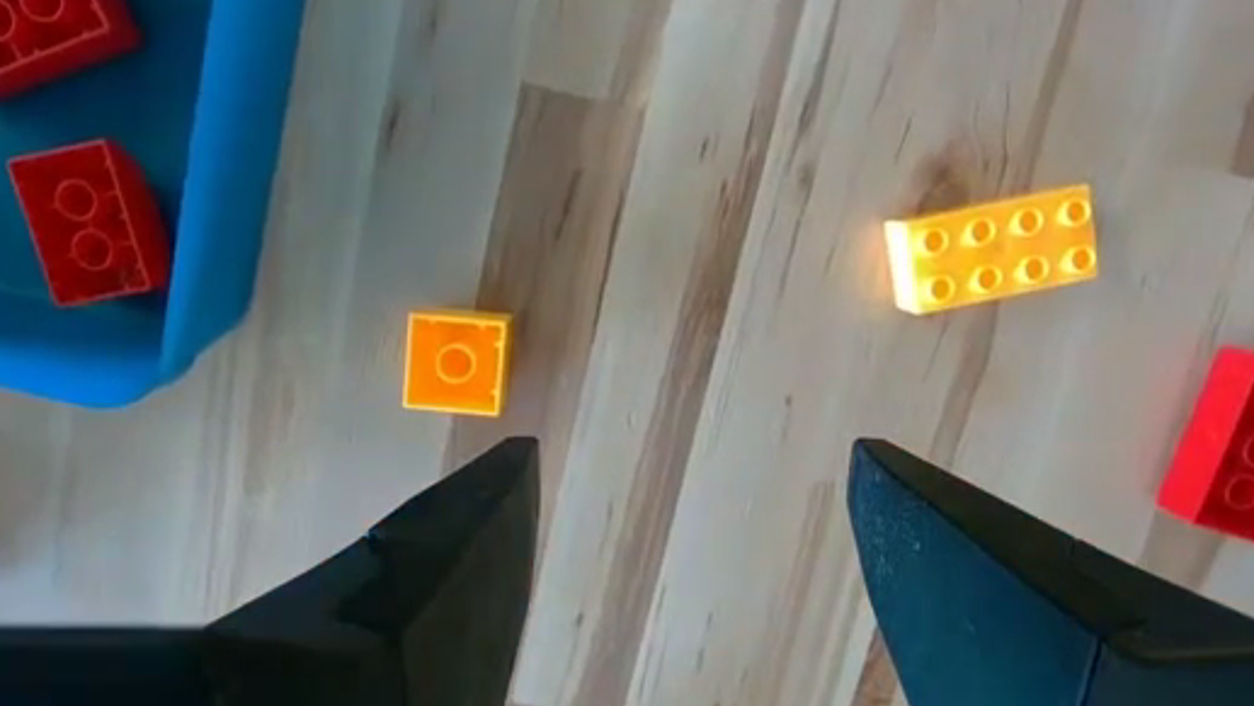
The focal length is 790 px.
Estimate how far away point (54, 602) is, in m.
0.295
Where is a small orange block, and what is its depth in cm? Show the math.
Position in the image: (462, 338)
Opposite edges: (452, 411), (461, 311)
Apparent size = sqrt((461 - 452)^2 + (411 - 311)^2) = 100 px
Actual size: about 3.4 cm
Distance = focal length * actual size / apparent size = 790 * 3.4 / 100 = 26.9 cm
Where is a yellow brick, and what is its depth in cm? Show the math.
Position in the image: (1005, 248)
Opposite edges: (890, 271), (1092, 232)
Apparent size = sqrt((1092 - 890)^2 + (271 - 232)^2) = 206 px
Actual size: about 6.7 cm
Distance = focal length * actual size / apparent size = 790 * 6.7 / 206 = 25.7 cm
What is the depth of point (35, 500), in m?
0.289
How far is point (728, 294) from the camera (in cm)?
28.4
